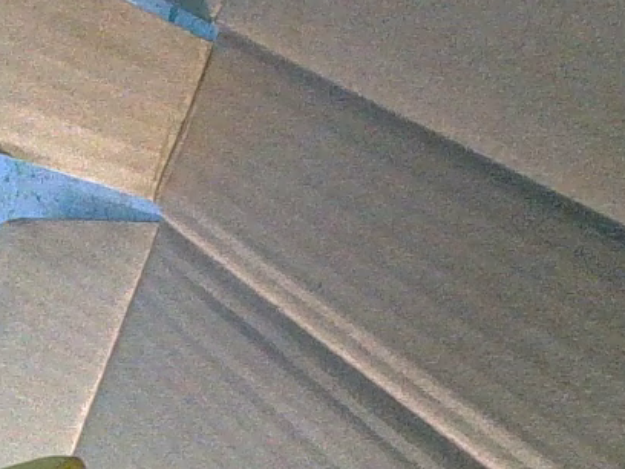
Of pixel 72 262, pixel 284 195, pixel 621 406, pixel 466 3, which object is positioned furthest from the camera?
pixel 72 262

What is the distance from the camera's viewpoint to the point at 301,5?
14.2cm

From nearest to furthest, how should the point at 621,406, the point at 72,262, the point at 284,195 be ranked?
the point at 621,406
the point at 284,195
the point at 72,262

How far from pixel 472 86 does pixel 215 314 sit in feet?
0.271

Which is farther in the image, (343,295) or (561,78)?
(343,295)

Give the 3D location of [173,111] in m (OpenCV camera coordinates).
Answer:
(-0.036, -0.032, 0.164)

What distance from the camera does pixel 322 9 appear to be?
0.453 ft

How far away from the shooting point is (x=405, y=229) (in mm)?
122

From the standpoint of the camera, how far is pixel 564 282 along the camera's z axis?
0.333 ft

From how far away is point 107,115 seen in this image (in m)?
0.157

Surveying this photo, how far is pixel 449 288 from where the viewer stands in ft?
0.377

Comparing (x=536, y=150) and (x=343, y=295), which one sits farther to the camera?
(x=343, y=295)

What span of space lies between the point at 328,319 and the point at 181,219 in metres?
0.053

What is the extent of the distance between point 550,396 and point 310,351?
0.176 ft

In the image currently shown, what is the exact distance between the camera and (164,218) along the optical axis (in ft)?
0.543

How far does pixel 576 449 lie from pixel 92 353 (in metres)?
0.139

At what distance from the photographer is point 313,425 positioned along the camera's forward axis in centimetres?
13.3

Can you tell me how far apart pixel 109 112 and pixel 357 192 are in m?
0.069

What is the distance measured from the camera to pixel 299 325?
136 millimetres

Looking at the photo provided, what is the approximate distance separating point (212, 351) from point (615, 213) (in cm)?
10.0

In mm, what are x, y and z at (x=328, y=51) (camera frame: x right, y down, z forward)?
(4, -41, 136)

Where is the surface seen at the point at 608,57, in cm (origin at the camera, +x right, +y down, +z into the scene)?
(5.1, -3.1, 10.0)
